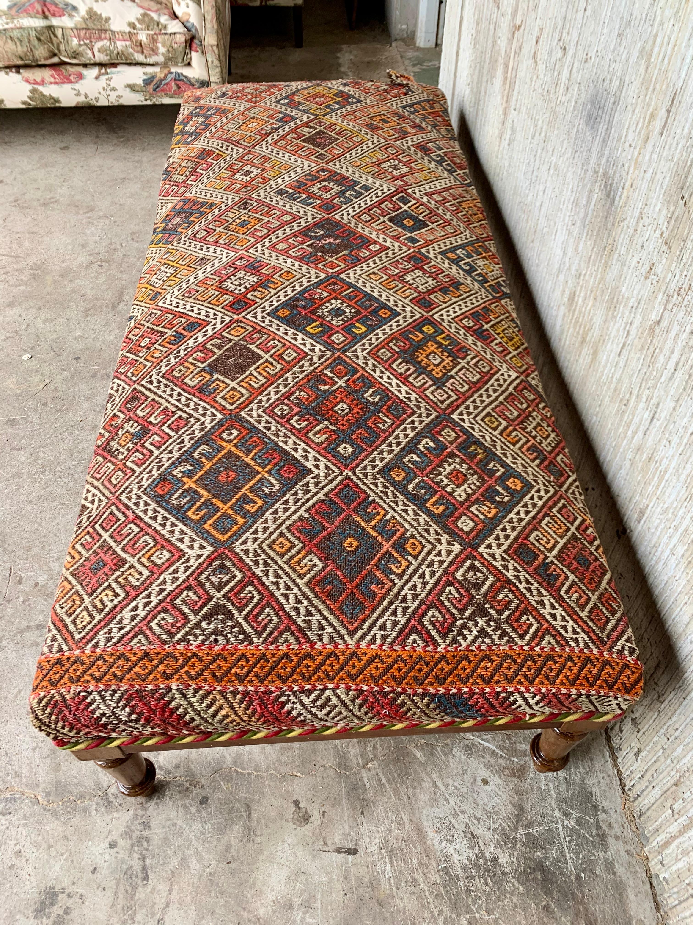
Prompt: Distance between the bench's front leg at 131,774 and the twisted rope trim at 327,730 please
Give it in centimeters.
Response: 24.4 cm.

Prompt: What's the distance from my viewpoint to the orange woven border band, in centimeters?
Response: 80.6 cm.

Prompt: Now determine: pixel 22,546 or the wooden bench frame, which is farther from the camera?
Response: Pixel 22,546.

